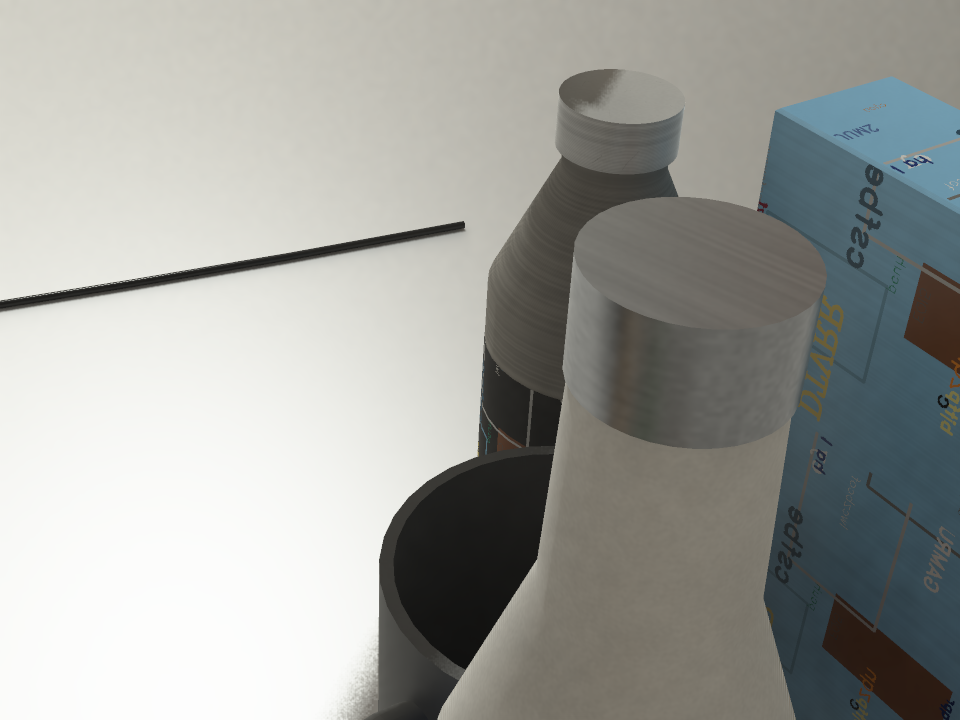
Find the distance between the spot at <845, 339> and the camera.
32.1 cm

What is the direct line distance between the spot at <845, 339> and the spot at <475, 354>?
24.5 cm

Please report the distance between the lens and the spot at <614, 411>.
16.9 cm

What's the camera depth reading for the spot at <51, 413>?
51.0 cm

